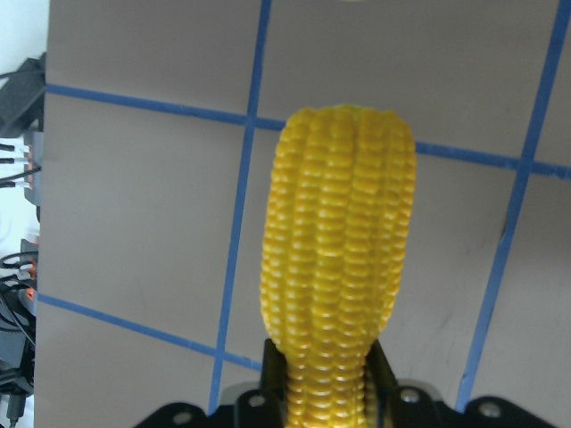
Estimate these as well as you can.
1. How far do you reckon the surface at (118, 107) is from the surface at (206, 258)?
(A) 4.7 inches
(B) 7.0 inches
(B)
2. How far do you reckon the surface at (350, 270) is from the surface at (140, 308)?
(A) 15.1 inches
(B) 8.4 inches
(A)
3. How far do you reckon the surface at (269, 224) is from the surface at (80, 53)?
(A) 15.5 inches
(B) 7.8 inches
(A)
4. Is it the case that the surface at (140, 308) lies farther from the camera than the surface at (269, 224)?
(A) Yes
(B) No
(A)
5. Which is the closer of the two, the surface at (206, 258) or the surface at (350, 270)?
(A) the surface at (350, 270)
(B) the surface at (206, 258)
(A)
6. Give the depth of the surface at (396, 249) relative to the camera.
(A) 2.4 inches
(B) 5.1 inches
(B)
7. Depth estimate for the surface at (80, 53), please.
(A) 9.8 inches
(B) 16.6 inches
(B)
